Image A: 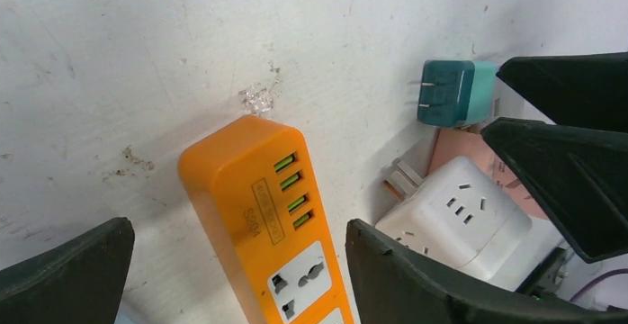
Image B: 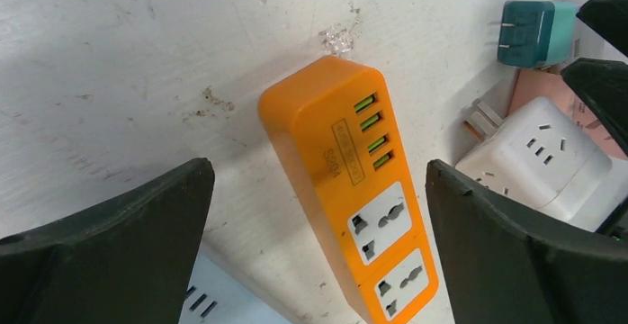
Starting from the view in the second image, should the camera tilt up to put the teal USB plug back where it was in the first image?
yes
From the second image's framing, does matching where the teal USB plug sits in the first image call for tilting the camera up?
yes
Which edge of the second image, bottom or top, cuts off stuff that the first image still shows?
top
